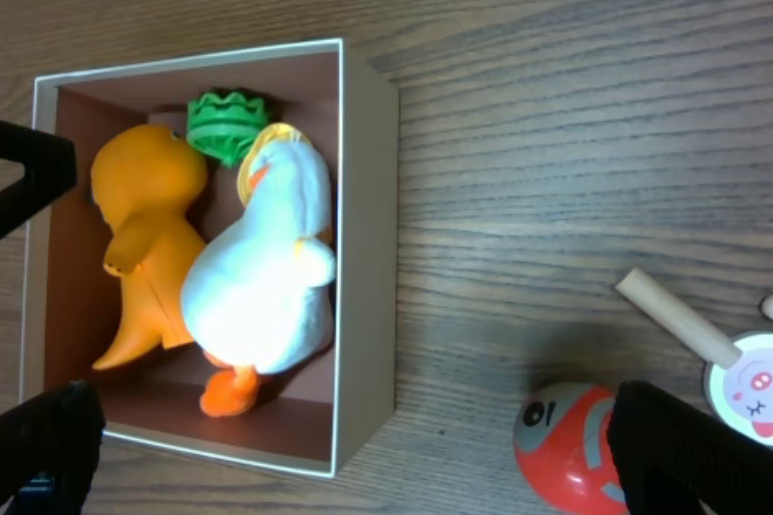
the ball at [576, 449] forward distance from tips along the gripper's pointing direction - 9.1 centimetres
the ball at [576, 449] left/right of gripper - right
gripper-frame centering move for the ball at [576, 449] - right: 9.5 centimetres, down: 11.0 centimetres
